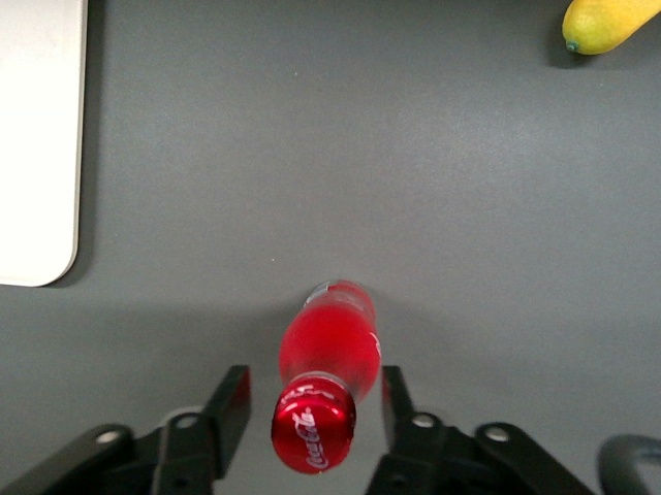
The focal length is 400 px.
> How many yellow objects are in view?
There is one yellow object in view.
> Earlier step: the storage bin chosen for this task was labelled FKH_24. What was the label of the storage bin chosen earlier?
The storage bin chosen earlier was labelled FKH_24.
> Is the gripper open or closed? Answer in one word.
Open
> Tell me which of the spot at pixel column 473, row 397 and the bottle near column 327, row 362 is more distant from the lens.
spot at pixel column 473, row 397
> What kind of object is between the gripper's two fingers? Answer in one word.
Bottle
> If I drew a straight line from the spot at pixel column 546, row 306 to the bottle near column 327, row 362, how long would it be (mm)?
227
